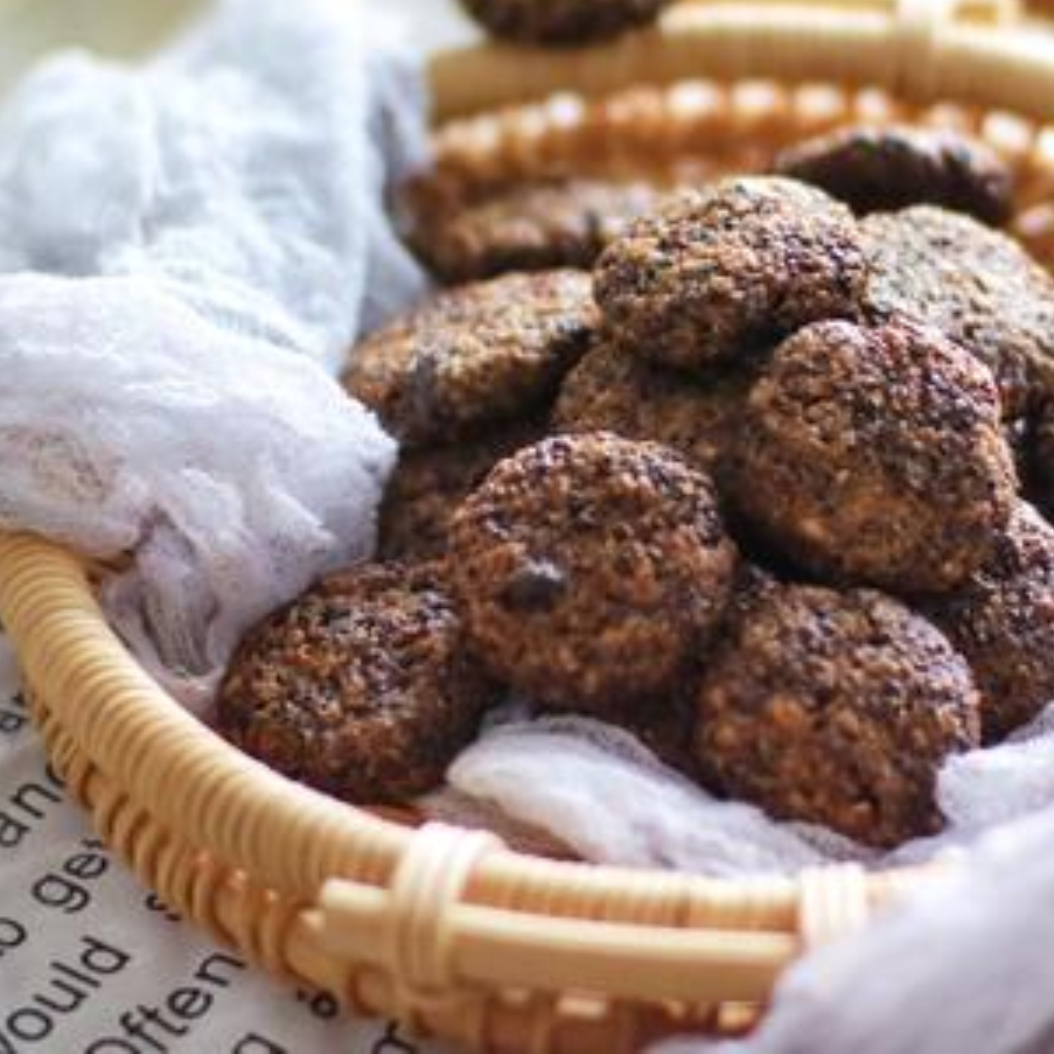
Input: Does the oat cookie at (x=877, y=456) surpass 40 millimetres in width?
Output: Yep.
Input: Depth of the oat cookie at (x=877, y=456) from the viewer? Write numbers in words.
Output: Four hundred ninety-five millimetres.
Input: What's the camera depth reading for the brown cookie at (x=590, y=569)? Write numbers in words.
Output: Four hundred eighty-seven millimetres.
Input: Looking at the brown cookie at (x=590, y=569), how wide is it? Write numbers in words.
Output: Forty-seven millimetres.
